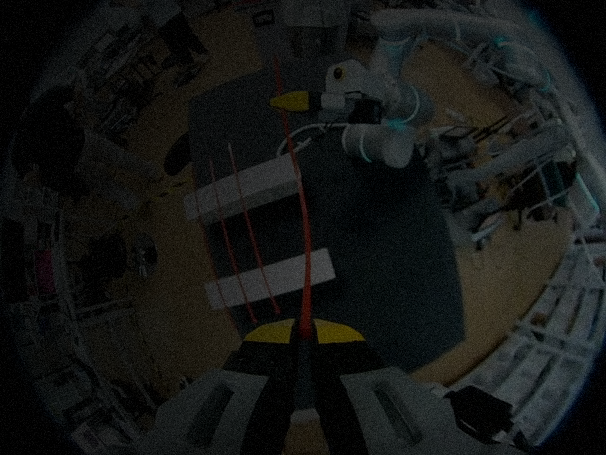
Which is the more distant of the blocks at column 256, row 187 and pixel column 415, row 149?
pixel column 415, row 149
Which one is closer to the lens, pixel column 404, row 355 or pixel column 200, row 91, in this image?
pixel column 404, row 355
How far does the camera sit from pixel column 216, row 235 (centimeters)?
52 cm
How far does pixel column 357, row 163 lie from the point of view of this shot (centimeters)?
53 cm
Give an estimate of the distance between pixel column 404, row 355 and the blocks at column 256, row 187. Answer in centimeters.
62 cm
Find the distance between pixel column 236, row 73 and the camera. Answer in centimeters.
139 cm
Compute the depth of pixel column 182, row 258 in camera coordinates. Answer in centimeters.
128 cm
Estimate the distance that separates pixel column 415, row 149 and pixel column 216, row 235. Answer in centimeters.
66 cm
